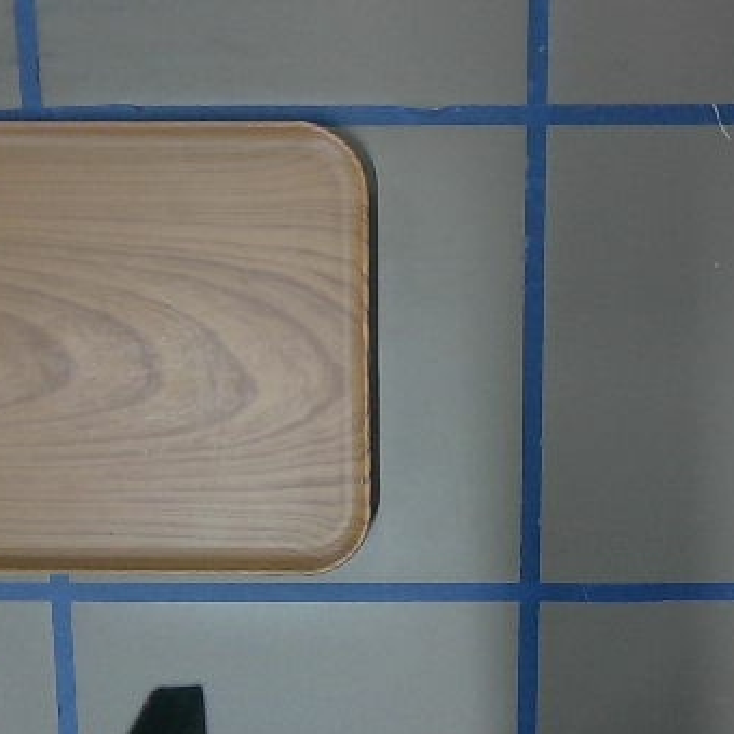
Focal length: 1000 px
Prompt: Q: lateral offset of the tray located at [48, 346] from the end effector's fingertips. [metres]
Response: Left by 0.202 m.

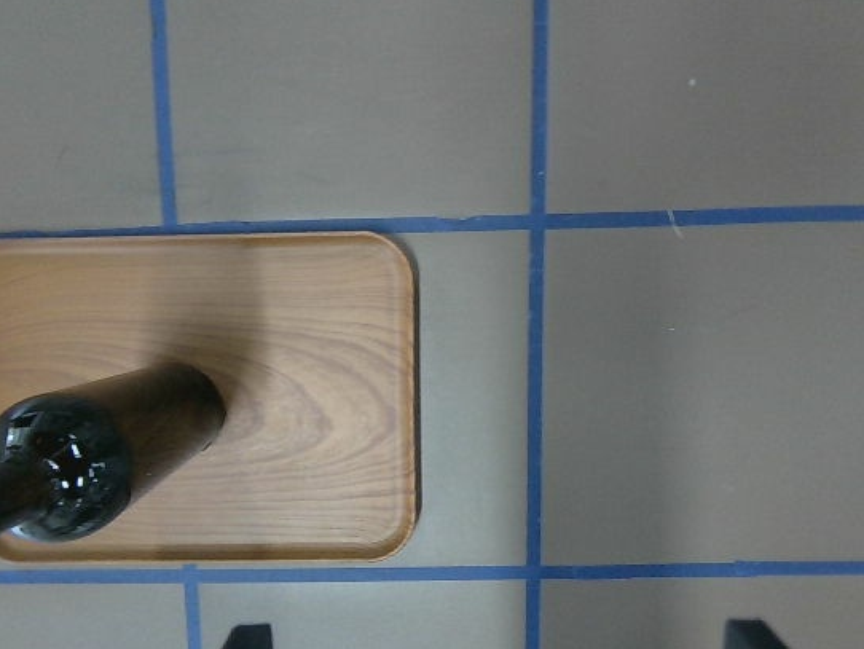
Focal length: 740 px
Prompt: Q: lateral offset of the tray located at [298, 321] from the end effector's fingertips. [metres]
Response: Left by 0.107 m.

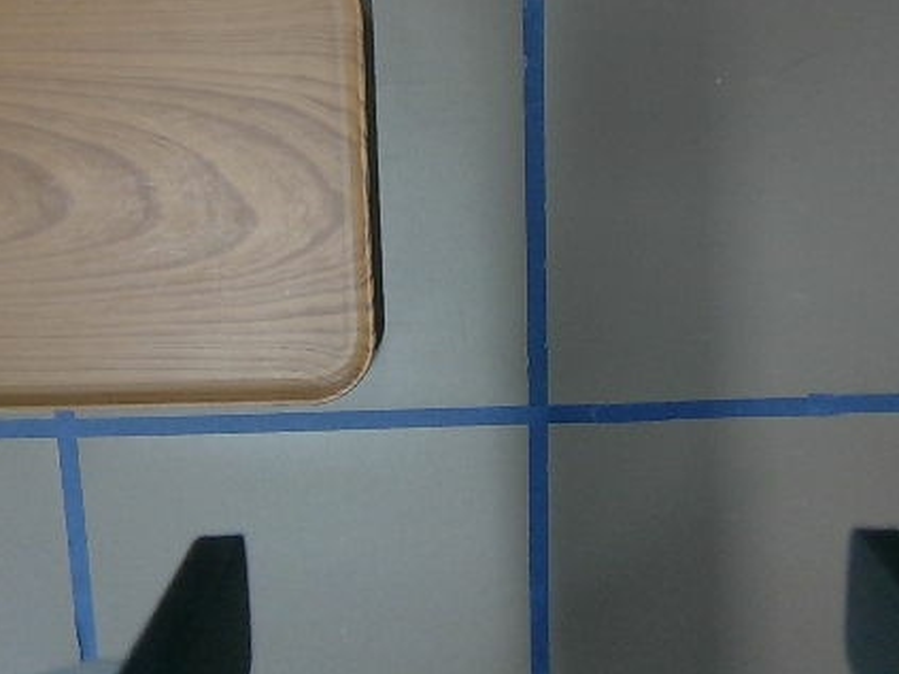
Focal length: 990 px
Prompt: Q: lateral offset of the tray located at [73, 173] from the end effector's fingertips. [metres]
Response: Left by 0.205 m.

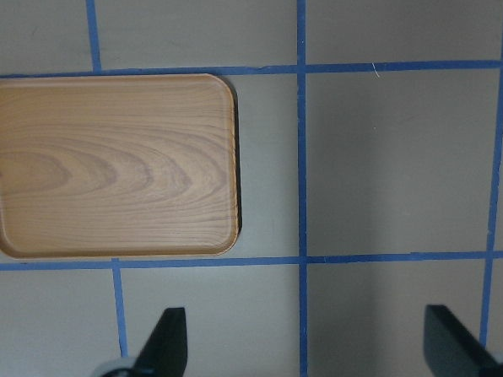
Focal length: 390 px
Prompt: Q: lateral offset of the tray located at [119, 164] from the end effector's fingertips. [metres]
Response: Left by 0.203 m.

